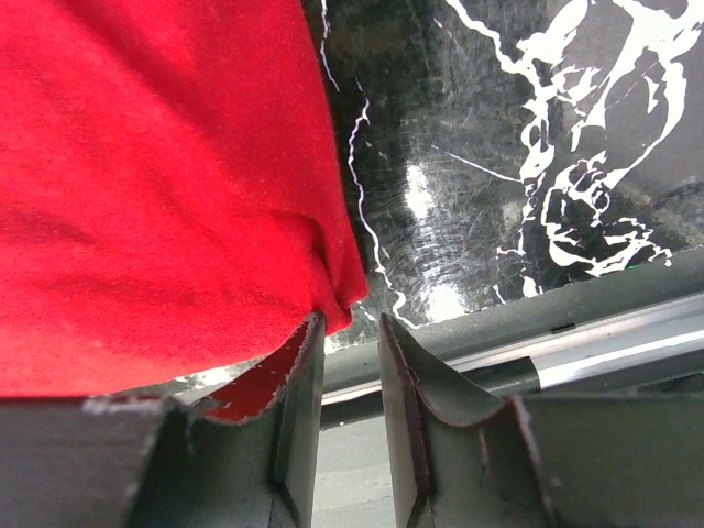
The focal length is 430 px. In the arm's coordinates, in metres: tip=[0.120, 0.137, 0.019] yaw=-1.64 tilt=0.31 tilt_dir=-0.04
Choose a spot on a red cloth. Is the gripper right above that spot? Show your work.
Red cloth: at (174, 222)
Spot straight below the gripper: (351, 313)
Offset right in the image ~ -0.055 m
Offset up in the image ~ 0.037 m
Image right, in the arm's axes = (cos(yaw), sin(yaw)) = (cos(-1.64), sin(-1.64)) = (-0.069, -0.998)
Image up, in the arm's axes = (-sin(yaw), cos(yaw)) = (0.998, -0.069)
Move = offset right * image right + offset up * image up = -0.055 * (-0.069, -0.998) + 0.037 * (0.998, -0.069) = (0.041, 0.052) m
Target = tip + move = (0.120, 0.137) + (0.041, 0.052) = (0.161, 0.189) m
Distance to move = sqrt(0.041**2 + 0.052**2) = 0.066 m
Lined up (within 0.02 m)? 0.066 >= 0.02, so no
